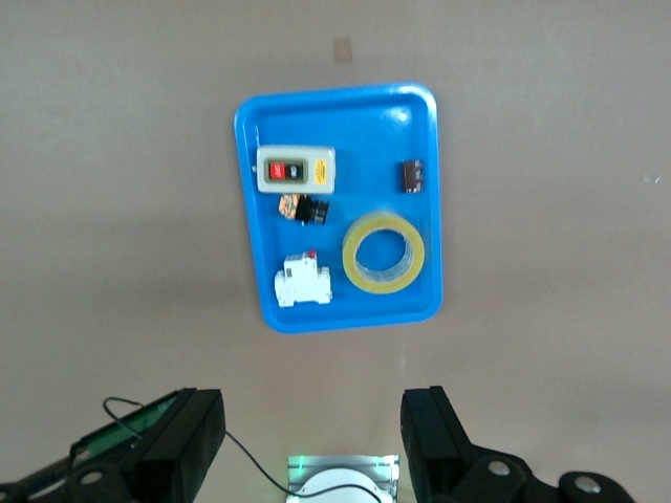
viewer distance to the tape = 581 mm
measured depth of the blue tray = 557 mm
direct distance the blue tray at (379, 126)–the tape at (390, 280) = 215 mm
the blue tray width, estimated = 265 mm
